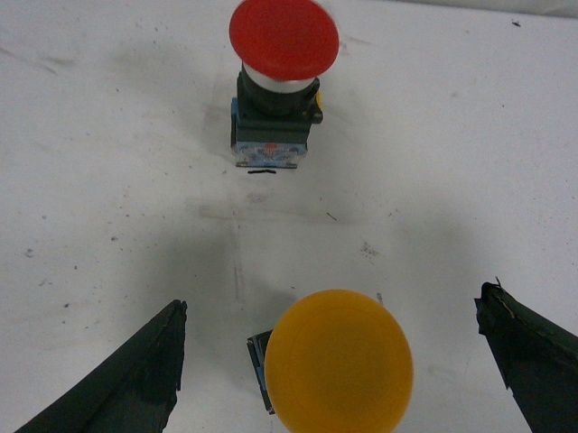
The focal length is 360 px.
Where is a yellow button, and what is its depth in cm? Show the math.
Pixel: (340, 362)
Opposite edges: (265, 361), (412, 361)
Apparent span = 412 - 265 = 147 px
Real span: about 3.7 cm
Depth = focal length * real span / apparent span = 360 * 3.7 / 147 = 9.1 cm
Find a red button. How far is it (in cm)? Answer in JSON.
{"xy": [282, 38], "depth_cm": 12.1}
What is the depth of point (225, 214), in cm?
17.4
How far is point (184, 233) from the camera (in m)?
0.17
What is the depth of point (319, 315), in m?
0.09
